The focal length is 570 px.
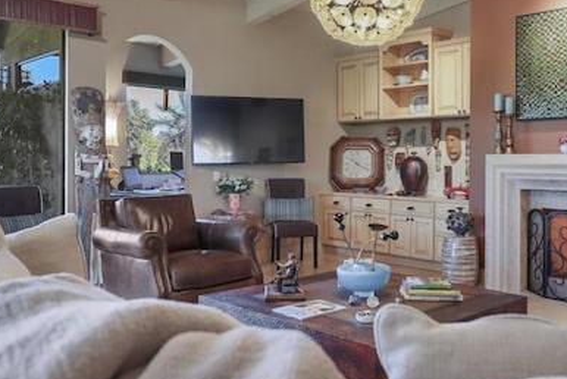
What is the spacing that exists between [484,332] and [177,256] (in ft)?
11.1

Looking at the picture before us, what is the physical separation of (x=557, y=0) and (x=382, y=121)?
253 centimetres

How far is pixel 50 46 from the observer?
5.08 metres

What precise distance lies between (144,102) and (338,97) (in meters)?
3.38

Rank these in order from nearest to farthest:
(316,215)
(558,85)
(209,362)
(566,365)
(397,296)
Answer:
(209,362) → (566,365) → (397,296) → (558,85) → (316,215)

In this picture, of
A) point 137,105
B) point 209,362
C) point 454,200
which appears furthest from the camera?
point 137,105

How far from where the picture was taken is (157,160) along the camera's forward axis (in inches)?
354

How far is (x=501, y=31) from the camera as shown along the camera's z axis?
4.61m

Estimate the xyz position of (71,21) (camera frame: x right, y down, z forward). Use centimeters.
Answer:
(-171, -137, 477)

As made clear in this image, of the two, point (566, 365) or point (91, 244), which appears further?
point (91, 244)

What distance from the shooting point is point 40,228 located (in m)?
2.29

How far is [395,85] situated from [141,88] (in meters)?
4.13

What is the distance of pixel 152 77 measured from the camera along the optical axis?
317 inches

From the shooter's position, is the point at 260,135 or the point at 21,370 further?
the point at 260,135

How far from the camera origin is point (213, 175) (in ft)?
19.2

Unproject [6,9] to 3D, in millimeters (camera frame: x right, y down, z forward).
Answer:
(-2054, -1352, 4435)

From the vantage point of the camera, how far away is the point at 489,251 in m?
4.74

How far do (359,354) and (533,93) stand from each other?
3.18 metres

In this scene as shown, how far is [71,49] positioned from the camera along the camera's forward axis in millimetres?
4898

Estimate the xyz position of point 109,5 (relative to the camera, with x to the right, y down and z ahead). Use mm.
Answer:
(-1503, -1611, 5065)

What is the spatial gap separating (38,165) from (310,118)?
2864 mm

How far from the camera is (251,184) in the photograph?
238 inches

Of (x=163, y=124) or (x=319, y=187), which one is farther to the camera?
(x=163, y=124)
